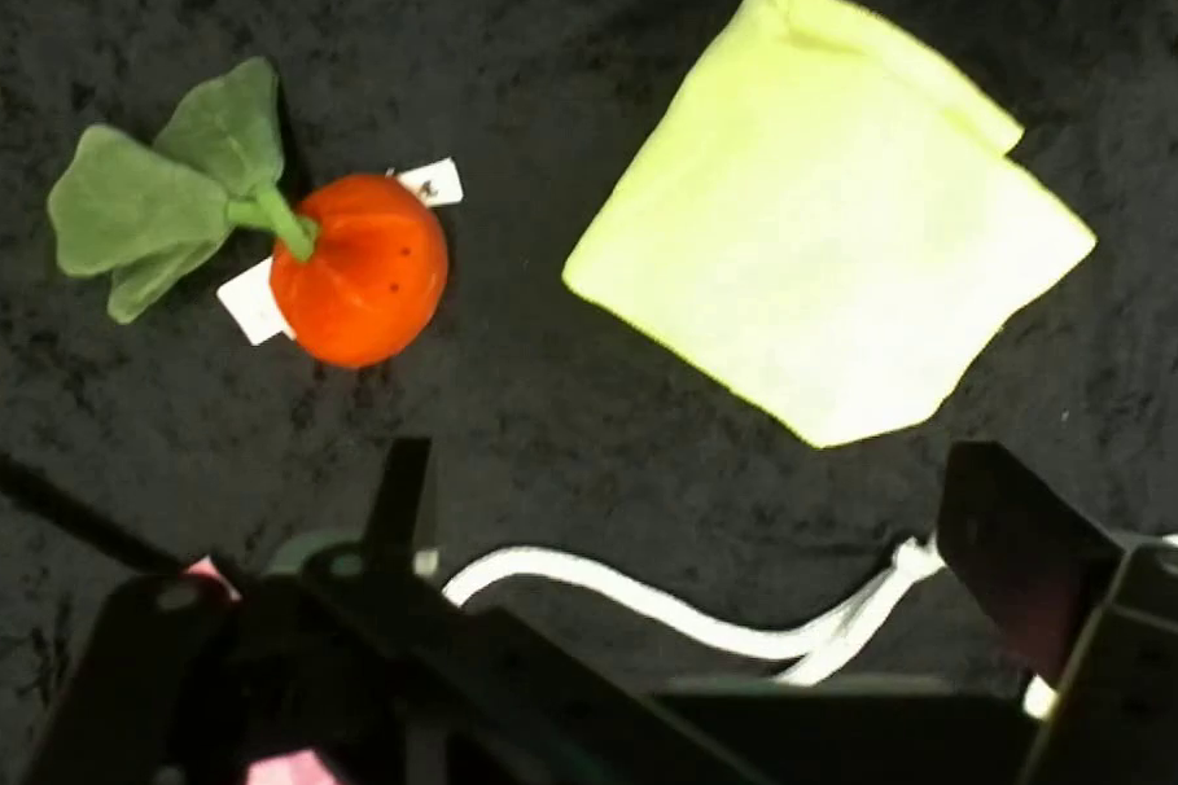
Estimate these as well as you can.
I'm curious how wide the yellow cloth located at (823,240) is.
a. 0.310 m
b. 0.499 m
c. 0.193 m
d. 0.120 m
c
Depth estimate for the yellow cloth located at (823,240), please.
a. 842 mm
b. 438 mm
b
